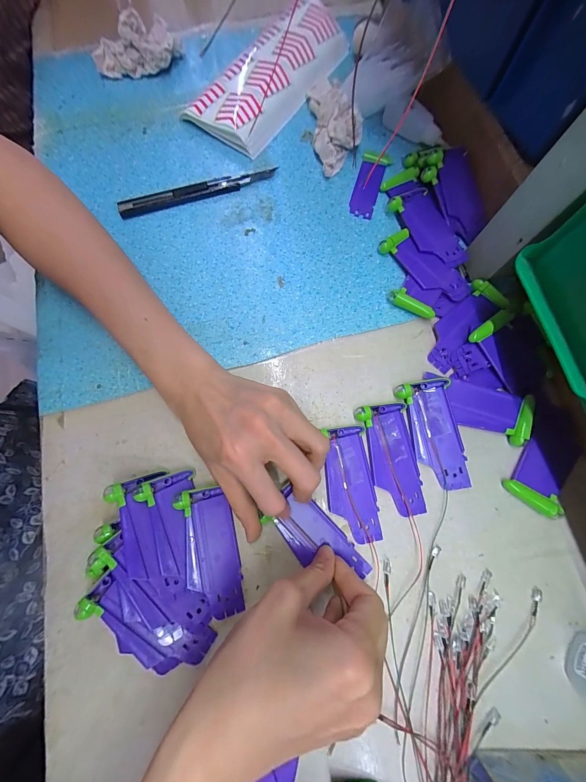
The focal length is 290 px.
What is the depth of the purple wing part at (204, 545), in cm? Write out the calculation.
Opposite edges: (199, 488), (222, 620)
Physical size ≈ 10.1 cm
Apparent size = sqrt((222 - 199)^2 + (620 - 488)^2) = 134 px
Depth = focal length * physical size / apparent size = 290 * 10.1 / 134 = 21.9 cm
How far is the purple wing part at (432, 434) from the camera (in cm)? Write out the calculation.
Opposite edges: (424, 380), (447, 491)
Physical size ≈ 9.4 cm
Apparent size = sqrt((447 - 424)^2 + (491 - 380)^2) = 113 px
Depth = focal length * physical size / apparent size = 290 * 9.4 / 113 = 24.1 cm
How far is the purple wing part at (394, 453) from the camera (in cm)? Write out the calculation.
Opposite edges: (379, 404), (407, 517)
Physical size ≈ 9.5 cm
Apparent size = sqrt((407 - 379)^2 + (517 - 404)^2) = 116 px
Depth = focal length * physical size / apparent size = 290 * 9.5 / 116 = 23.8 cm
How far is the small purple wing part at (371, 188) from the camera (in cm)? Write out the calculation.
Opposite edges: (375, 152), (355, 216)
Physical size ≈ 7.0 cm
Apparent size = sqrt((375 - 355)^2 + (216 - 152)^2) = 67 px
Depth = focal length * physical size / apparent size = 290 * 7.0 / 67 = 30.3 cm
